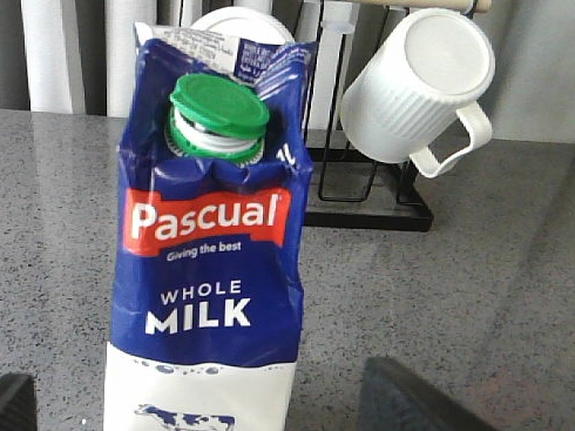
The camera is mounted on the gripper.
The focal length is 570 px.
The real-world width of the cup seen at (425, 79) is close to 10.0 cm.
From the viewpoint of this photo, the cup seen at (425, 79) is 39.3 cm away.
